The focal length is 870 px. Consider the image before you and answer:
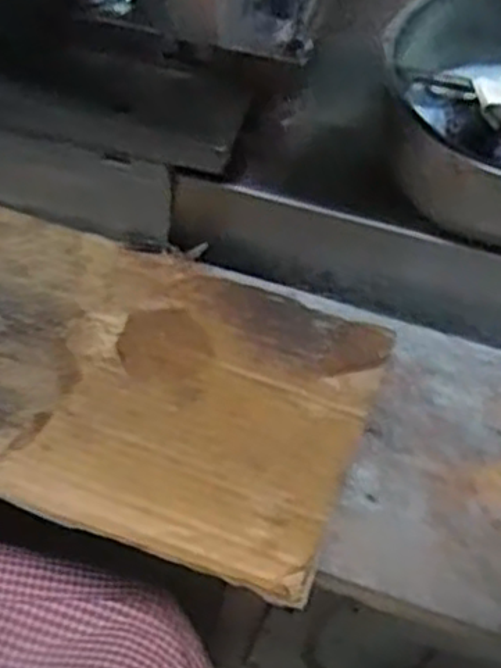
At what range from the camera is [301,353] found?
1.889 ft

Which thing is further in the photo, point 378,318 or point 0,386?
point 378,318

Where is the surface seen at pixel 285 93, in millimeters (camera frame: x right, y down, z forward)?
(21, -165, 655)

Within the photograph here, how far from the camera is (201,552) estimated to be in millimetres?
478

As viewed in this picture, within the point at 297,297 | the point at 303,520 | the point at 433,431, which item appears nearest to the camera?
the point at 303,520

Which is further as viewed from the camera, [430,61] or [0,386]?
[430,61]

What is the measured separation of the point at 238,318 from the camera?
58.8 centimetres

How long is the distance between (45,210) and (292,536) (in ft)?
0.986

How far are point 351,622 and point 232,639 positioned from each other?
197 millimetres

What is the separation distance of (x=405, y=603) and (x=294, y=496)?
0.085 m

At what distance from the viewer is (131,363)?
0.555 m

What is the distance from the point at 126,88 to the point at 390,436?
28.2 centimetres

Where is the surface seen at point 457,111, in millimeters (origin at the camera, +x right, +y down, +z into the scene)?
(133, -143, 635)

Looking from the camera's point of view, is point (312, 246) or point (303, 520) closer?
point (303, 520)

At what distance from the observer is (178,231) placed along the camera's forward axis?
2.056 ft

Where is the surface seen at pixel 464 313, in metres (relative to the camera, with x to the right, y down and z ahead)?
(0.143, -0.011, 0.636)

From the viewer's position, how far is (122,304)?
0.588 meters

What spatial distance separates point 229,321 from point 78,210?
140mm

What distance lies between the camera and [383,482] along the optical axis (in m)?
0.531

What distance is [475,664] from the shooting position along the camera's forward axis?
0.866m

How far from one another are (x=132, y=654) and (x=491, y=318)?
0.345 m

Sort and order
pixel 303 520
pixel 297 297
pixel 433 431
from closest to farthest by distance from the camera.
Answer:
pixel 303 520
pixel 433 431
pixel 297 297

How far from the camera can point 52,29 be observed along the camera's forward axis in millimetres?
571
